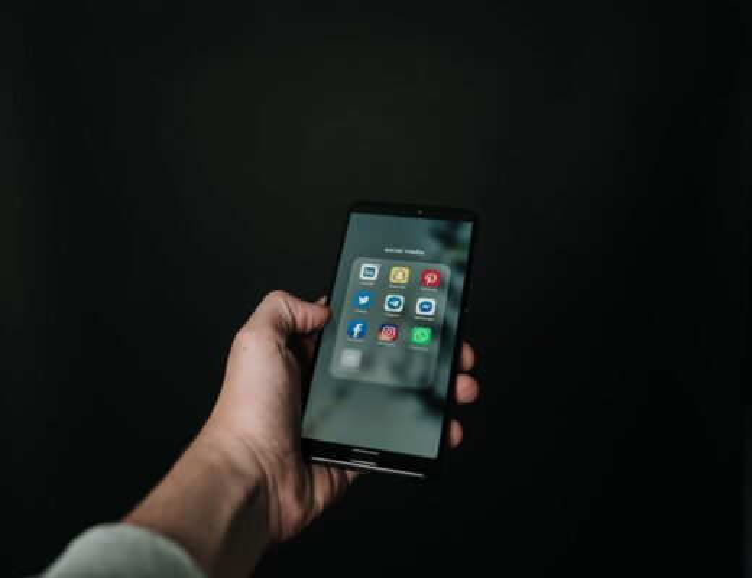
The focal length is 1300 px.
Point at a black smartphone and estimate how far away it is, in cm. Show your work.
Pixel: (389, 338)
Opposite edges: (363, 468), (418, 208)
Span in pixels = √((418 − 363)² + (468 − 208)²) = 266 px
Physical span ≈ 15.2 cm
Depth = focal length × physical span ÷ span in pixels = 1300 × 15.2 ÷ 266 = 74.3 cm
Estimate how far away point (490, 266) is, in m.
0.951
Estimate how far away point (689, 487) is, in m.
0.929
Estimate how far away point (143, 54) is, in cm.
102.3
